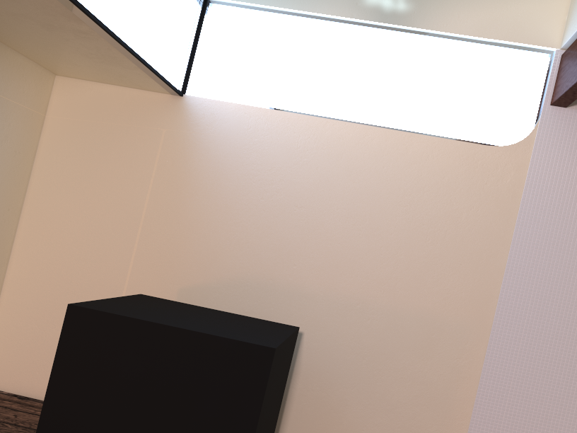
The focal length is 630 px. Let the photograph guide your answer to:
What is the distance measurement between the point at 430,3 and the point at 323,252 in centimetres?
155

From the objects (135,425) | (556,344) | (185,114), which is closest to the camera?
(135,425)

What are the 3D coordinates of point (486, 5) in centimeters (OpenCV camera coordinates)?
(112, -120, 358)

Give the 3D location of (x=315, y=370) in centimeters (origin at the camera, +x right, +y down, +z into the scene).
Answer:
(15, 87, 351)

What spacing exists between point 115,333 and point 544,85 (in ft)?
8.61

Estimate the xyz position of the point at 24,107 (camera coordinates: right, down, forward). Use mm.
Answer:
(-1497, -614, 3618)

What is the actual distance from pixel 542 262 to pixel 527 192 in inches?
15.4

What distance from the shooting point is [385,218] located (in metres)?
3.51

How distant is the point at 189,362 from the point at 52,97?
2.16m

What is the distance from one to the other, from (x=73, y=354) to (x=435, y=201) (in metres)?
2.04

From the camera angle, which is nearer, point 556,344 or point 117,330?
point 117,330

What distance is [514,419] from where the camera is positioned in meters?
3.35

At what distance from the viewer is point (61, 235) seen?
3755 mm

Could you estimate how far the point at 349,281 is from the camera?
11.5 ft

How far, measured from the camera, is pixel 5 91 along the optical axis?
342 cm

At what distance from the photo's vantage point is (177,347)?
2479mm

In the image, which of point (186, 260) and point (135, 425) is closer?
point (135, 425)

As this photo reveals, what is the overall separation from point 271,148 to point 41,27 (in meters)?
1.35

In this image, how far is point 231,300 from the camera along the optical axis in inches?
141

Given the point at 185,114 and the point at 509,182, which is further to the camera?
the point at 185,114

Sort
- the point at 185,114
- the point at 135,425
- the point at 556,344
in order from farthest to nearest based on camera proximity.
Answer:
the point at 185,114 → the point at 556,344 → the point at 135,425

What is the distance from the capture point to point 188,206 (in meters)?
3.67

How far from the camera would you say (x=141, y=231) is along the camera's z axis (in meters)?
3.69
